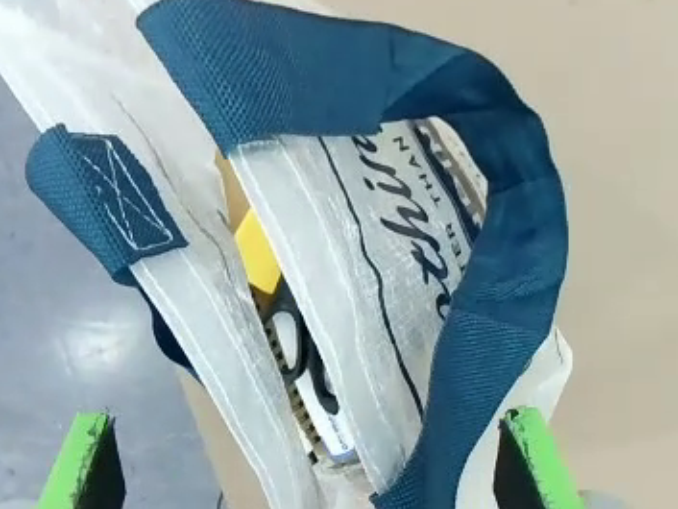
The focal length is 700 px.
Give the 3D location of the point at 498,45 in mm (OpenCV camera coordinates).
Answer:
(99, -129, 410)

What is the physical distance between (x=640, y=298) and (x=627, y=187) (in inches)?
2.79

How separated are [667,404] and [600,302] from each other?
86 millimetres

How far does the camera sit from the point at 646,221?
1.344 feet

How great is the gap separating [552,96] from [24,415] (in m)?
1.420

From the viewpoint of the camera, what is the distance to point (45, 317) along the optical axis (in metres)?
1.421

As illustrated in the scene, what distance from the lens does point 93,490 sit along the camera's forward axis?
4.55 inches

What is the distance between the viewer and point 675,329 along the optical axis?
413 mm

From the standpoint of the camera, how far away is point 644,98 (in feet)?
1.324

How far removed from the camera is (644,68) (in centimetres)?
40.2

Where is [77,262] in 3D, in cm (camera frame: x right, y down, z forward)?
(-55.1, 1.6, 140.1)

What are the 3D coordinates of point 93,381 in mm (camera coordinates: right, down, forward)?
(-529, 273, 1421)

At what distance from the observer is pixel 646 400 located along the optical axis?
1.373 ft

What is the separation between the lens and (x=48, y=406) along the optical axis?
56.64 inches

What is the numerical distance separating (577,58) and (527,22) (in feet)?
0.126

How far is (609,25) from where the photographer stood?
15.83 inches
